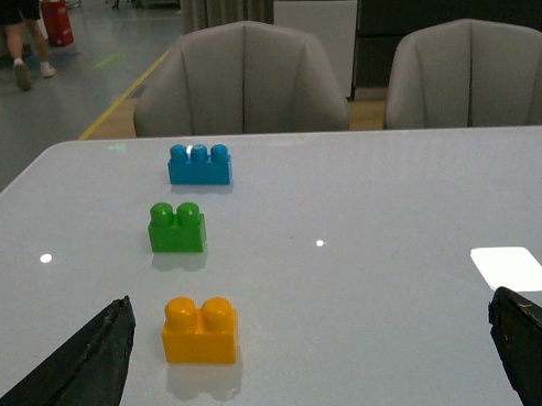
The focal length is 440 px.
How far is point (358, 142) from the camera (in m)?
0.850
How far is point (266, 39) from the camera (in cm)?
102.3
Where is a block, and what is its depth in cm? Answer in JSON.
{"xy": [197, 336], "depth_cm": 38.6}
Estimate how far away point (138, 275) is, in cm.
52.1
